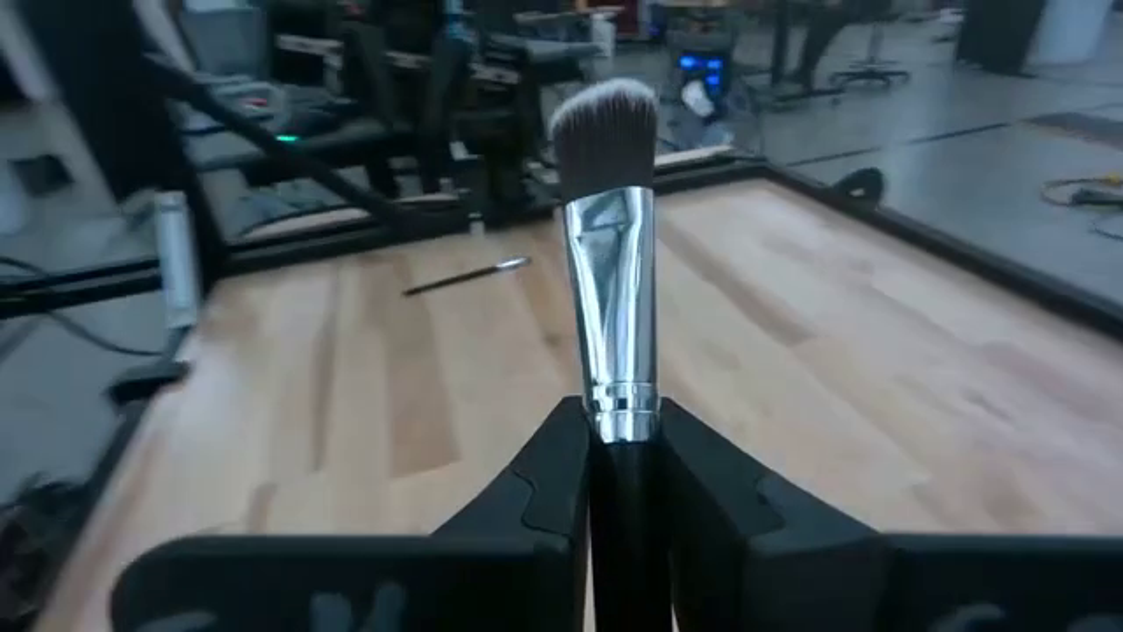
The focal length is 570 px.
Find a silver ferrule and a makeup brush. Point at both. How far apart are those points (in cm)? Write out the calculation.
Silver ferrule: at (609, 218), depth ≈ 9.3 cm
Makeup brush: at (602, 123), depth ≈ 9.2 cm
Gap in the image plane ≈ 1.5 cm
Depth gap = 9.3 - 9.2 = 0.1 cm
Distance = √(gap in the image plane² + depth gap²) = √(1.5² + 0.1²) = 1.5 cm
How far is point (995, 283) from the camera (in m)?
0.52
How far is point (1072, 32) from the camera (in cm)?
433.6
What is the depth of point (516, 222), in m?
0.74
